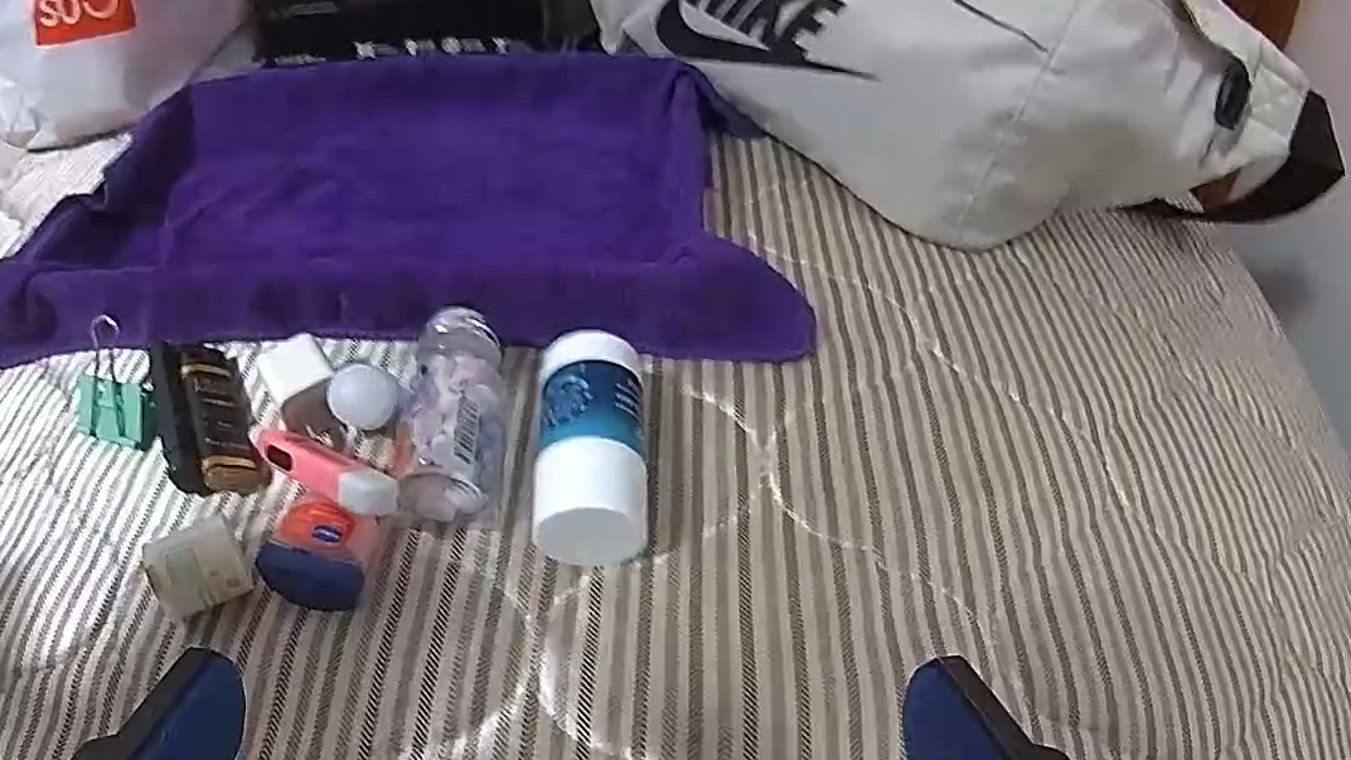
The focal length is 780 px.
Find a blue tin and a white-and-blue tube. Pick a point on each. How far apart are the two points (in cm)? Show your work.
Blue tin: at (315, 550), depth: about 23.4 cm
White-and-blue tube: at (589, 445), depth: about 23.9 cm
Offset across the image: about 9.3 cm
Depth offset = 23.9 - 23.4 = 0.5 cm
Total distance = sqrt(offset across the image^2 + depth offset^2) = sqrt(9.3^2 + 0.5^2) = 9.3 cm
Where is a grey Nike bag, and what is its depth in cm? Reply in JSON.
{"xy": [939, 20], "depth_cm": 28.2}
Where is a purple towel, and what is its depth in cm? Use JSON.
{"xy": [422, 197], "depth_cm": 38.1}
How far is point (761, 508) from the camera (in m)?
0.263
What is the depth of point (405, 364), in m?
0.310
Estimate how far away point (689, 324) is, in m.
0.296
